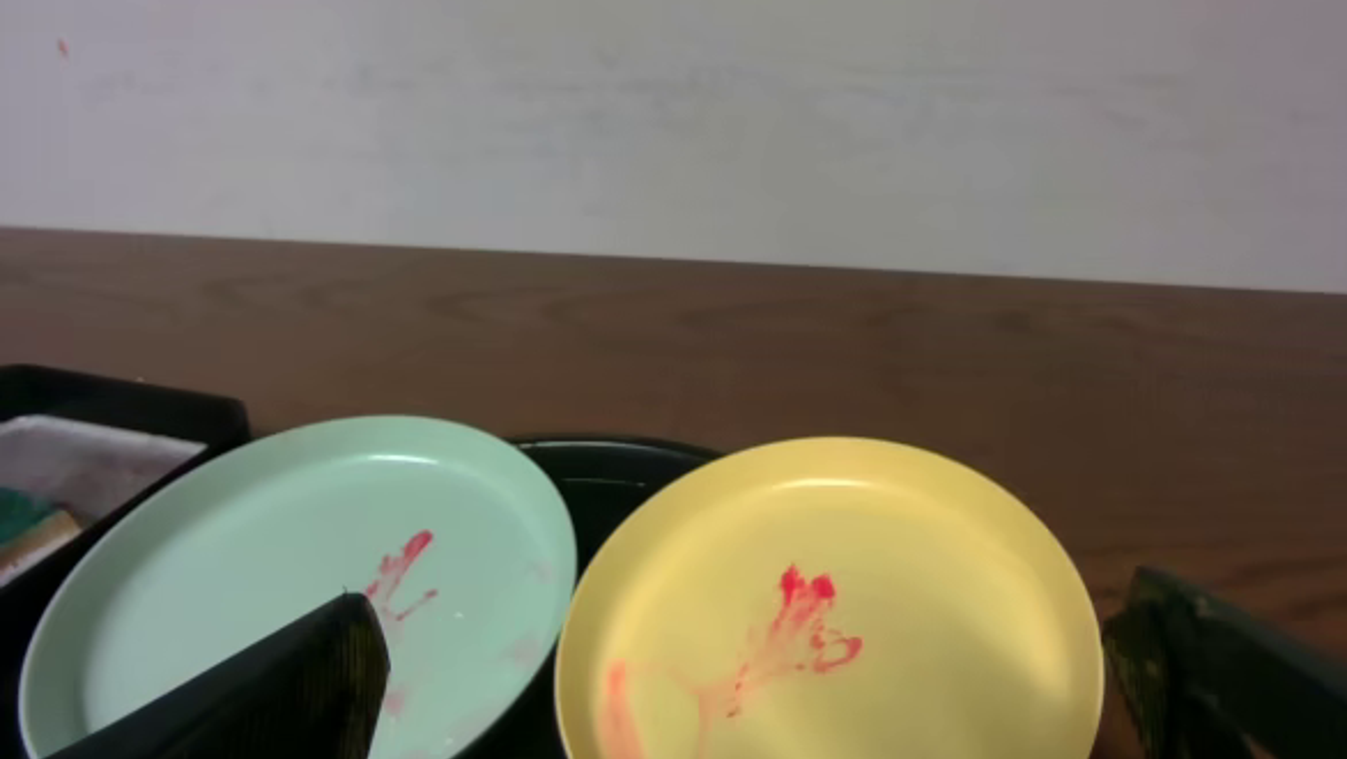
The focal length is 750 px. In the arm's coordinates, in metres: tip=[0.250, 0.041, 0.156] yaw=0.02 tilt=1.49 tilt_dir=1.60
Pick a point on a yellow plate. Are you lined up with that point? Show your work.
Yellow plate: at (828, 629)
Where the gripper would land, going straight down: below the image
Gap right in the image: about 0.034 m
Gap up in the image: about 0.132 m
Image right, in the arm's axes = (cos(yaw), sin(yaw)) = (cos(0.02), sin(0.02)) = (1.000, 0.020)
Image up, in the arm's axes = (-sin(yaw), cos(yaw)) = (-0.020, 1.000)
Move = gap right * image right + gap up * image up = 0.034 * (1.000, 0.020) + 0.132 * (-0.020, 1.000) = (0.031, 0.133) m
Goal = tip + move = (0.250, 0.041) + (0.031, 0.133) = (0.281, 0.174) m
Distance to move = sqrt(0.031^2 + 0.133^2) = 0.137 m
Lined up (within 0.02 m)? 0.137 >= 0.02, so no
